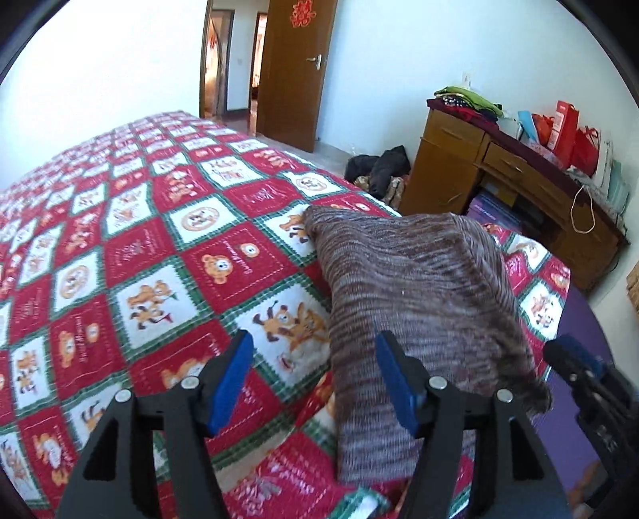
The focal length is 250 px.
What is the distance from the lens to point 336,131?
1932 mm

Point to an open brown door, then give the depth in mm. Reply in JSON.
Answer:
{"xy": [296, 72], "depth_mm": 1746}

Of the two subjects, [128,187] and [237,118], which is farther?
[237,118]

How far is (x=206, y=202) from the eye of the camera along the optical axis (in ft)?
1.033

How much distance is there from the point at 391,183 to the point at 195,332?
133.2 cm

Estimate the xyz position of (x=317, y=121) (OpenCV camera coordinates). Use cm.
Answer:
(4.7, -138.6, 193.4)

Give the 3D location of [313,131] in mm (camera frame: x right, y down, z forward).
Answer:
(15, -1315, 2014)

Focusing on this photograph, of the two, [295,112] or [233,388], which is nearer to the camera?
[233,388]

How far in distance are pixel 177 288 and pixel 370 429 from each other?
0.202 meters

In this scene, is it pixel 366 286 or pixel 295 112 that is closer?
pixel 366 286

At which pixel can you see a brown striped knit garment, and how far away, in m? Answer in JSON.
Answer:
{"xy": [415, 303], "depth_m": 0.165}

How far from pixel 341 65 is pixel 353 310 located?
2.248 m

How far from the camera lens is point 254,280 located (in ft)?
0.752

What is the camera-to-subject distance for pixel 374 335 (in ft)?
0.455

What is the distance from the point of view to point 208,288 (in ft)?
0.707

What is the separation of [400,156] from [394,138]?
0.232m

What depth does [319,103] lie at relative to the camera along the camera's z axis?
181.3 centimetres

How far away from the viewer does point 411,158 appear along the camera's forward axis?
5.160ft

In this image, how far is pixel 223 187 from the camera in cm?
34.7

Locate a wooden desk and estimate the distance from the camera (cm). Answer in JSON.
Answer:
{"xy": [499, 175], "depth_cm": 77.7}
